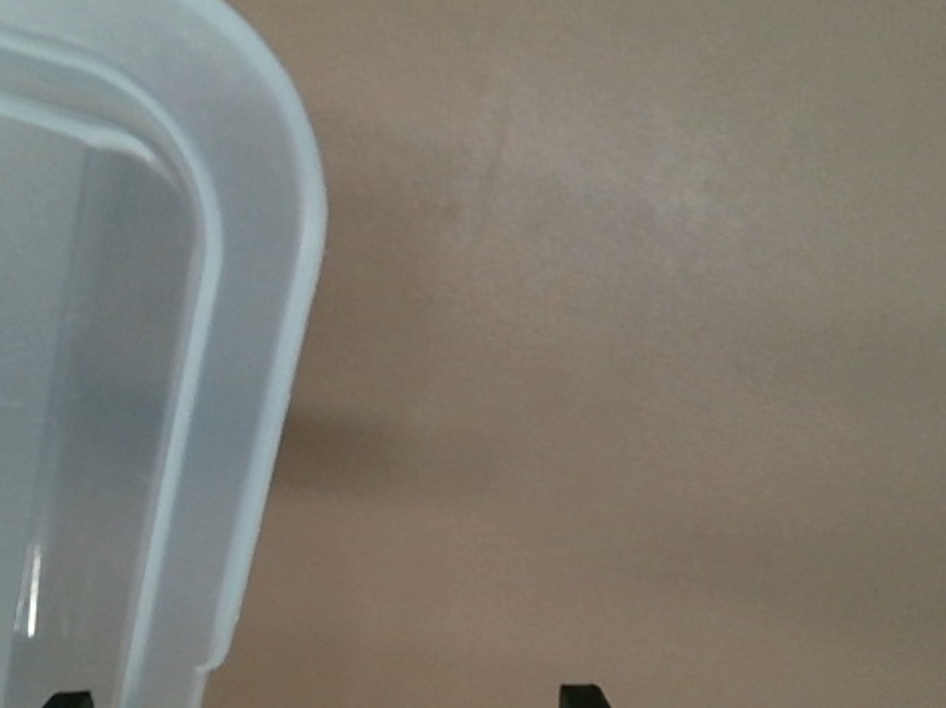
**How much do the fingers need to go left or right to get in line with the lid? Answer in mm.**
left 116 millimeters

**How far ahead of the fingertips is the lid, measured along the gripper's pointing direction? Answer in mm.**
136 millimeters

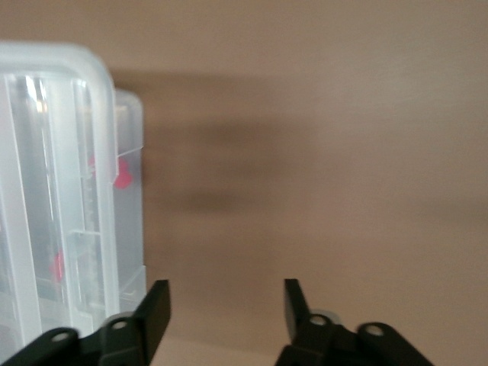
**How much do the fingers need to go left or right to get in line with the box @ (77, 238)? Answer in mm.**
left 161 millimeters

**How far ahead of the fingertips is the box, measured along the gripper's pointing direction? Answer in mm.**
138 millimeters

